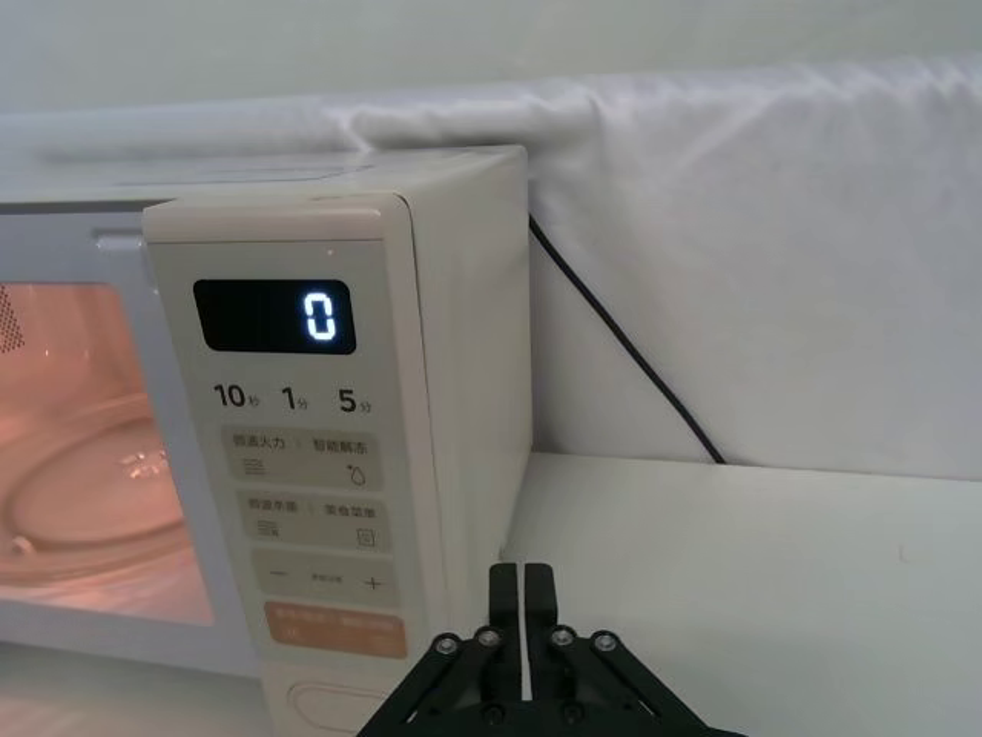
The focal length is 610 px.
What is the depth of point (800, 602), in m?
0.355
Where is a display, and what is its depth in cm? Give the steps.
Position in the image: (257, 315)
Edge pixels: (274, 281), (274, 352)
Size in the image = 352 - 281 = 71 px
Real size ~ 2.3 cm
Distance = focal length * real size / size in the image = 610 * 2.3 / 71 = 19.8 cm
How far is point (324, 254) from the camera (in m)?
0.175
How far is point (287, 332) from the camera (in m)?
0.187
